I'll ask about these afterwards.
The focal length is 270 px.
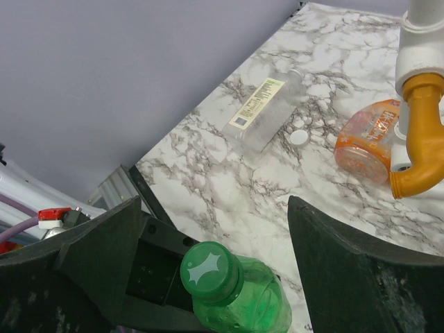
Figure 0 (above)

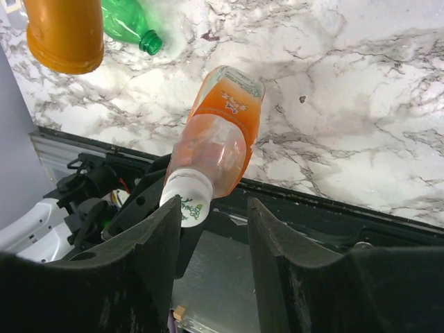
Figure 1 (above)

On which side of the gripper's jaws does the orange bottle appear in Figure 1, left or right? Left
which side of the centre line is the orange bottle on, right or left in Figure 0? Right
